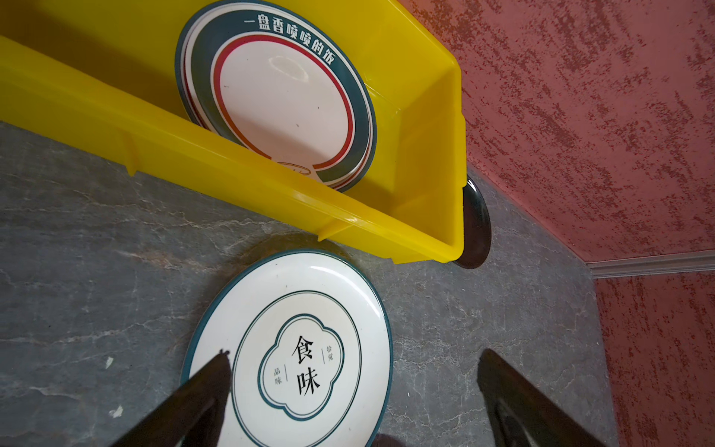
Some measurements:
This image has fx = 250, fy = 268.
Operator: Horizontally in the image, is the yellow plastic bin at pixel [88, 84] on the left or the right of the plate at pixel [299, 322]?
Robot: left
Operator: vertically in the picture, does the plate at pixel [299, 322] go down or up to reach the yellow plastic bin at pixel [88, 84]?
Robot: up
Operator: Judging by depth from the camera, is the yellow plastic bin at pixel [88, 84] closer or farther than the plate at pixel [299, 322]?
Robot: closer
